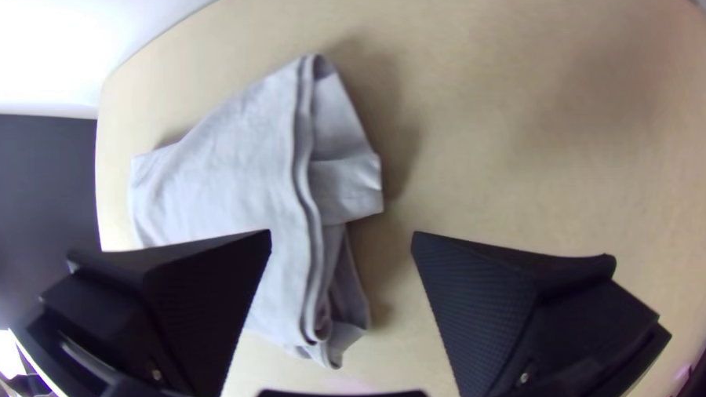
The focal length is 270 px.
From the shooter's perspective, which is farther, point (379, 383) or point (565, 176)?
point (379, 383)

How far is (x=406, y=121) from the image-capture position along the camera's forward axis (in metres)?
0.16

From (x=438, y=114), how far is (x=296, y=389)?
291mm

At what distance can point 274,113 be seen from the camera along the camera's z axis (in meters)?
0.17

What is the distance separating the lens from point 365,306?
183 millimetres

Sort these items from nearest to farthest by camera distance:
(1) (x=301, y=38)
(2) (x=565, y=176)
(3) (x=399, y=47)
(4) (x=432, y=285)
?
(4) (x=432, y=285)
(2) (x=565, y=176)
(3) (x=399, y=47)
(1) (x=301, y=38)

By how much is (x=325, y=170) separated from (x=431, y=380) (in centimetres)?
18.3

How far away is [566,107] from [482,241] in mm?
100

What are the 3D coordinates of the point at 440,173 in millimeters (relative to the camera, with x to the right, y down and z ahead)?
(53, -15, 158)

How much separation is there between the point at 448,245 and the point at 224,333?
0.08 m

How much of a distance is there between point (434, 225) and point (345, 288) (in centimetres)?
7.5

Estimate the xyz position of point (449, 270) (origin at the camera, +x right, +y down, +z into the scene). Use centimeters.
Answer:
(3.3, 2.5, 8.7)

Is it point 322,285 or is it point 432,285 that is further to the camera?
point 322,285

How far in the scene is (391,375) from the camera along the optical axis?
0.19 meters

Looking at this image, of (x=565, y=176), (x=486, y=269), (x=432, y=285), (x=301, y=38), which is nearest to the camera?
(x=486, y=269)

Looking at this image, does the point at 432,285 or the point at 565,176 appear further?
the point at 565,176

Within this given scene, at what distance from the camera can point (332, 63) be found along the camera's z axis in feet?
0.56

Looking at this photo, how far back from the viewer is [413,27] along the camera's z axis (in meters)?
0.15

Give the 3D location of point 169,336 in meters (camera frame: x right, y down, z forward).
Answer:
(-0.046, 0.037, 0.051)

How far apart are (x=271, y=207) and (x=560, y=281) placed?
0.520 feet

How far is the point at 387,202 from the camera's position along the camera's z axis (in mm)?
173

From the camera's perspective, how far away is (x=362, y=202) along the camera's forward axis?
0.16 meters

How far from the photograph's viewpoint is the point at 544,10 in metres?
0.11
